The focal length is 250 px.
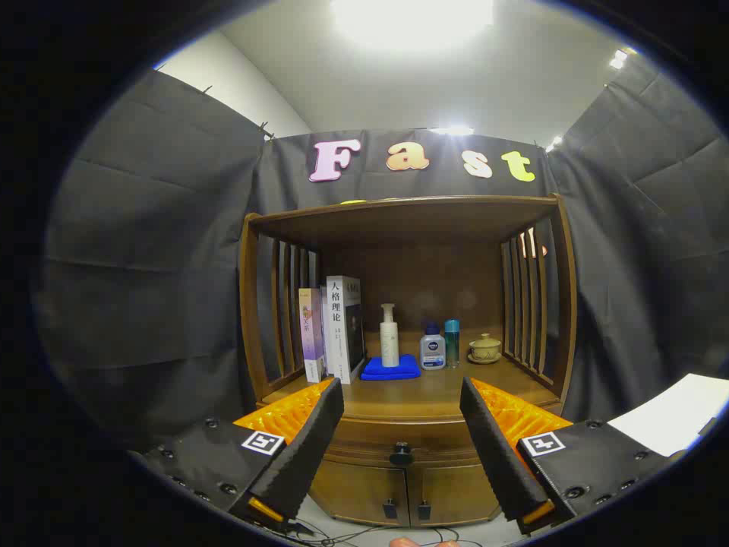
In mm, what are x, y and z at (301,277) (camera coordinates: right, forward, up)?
(-163, 623, -11)

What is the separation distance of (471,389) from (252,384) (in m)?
0.403

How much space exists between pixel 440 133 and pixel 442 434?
5.595 feet

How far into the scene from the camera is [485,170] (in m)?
1.192

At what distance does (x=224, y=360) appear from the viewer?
2.613 feet

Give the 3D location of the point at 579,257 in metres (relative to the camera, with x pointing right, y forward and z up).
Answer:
(1.010, 0.863, 0.102)

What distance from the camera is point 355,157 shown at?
1290 millimetres

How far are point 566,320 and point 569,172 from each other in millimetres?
1342

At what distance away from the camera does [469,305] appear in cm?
63.8

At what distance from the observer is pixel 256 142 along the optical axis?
121.3 centimetres

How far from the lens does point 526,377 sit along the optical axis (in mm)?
398

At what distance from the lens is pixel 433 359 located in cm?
54.3

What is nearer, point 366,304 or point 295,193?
point 366,304

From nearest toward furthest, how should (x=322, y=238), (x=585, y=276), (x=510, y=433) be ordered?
(x=510, y=433) < (x=322, y=238) < (x=585, y=276)

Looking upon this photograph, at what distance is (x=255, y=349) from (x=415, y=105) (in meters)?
3.000

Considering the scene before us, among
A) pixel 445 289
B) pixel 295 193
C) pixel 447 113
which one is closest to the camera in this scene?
pixel 445 289

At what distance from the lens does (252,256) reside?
43.0 centimetres

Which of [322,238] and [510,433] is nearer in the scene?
[510,433]

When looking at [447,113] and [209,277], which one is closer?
[209,277]

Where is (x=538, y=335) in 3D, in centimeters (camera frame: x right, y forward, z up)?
(35.1, 40.6, -14.6)

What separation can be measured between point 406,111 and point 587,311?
2.878 metres

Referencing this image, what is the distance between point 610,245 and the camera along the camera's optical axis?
685 millimetres

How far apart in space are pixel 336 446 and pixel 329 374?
8.75 inches
